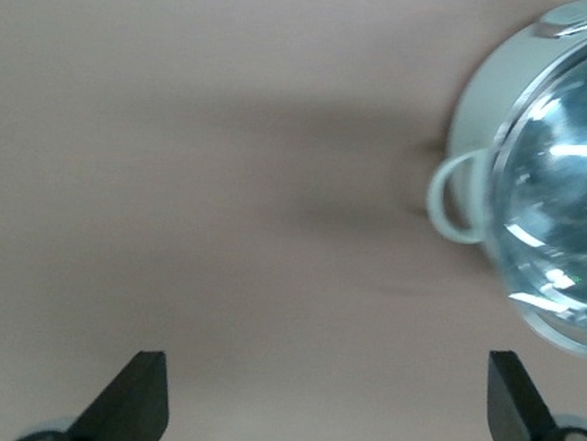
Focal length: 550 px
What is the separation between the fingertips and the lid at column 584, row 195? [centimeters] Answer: The lid at column 584, row 195 lies roughly 37.9 centimetres from the fingertips.
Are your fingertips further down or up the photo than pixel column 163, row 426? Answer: In the photo, the fingertips appear further up.
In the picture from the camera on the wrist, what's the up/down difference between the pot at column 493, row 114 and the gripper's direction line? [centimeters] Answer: In the tool frame, the up-or-down offset from the tool line to the pot at column 493, row 114 is 7.2 centimetres up.
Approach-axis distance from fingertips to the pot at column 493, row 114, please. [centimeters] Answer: The fingertips would draw even with the pot at column 493, row 114 after a forward move of 23.2 centimetres.
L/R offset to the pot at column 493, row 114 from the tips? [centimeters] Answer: Compared with the fingertips, the pot at column 493, row 114 sits off to the side by 10.2 centimetres to the right.
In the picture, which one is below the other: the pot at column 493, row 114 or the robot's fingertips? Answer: The robot's fingertips appear below the pot at column 493, row 114 in the picture.
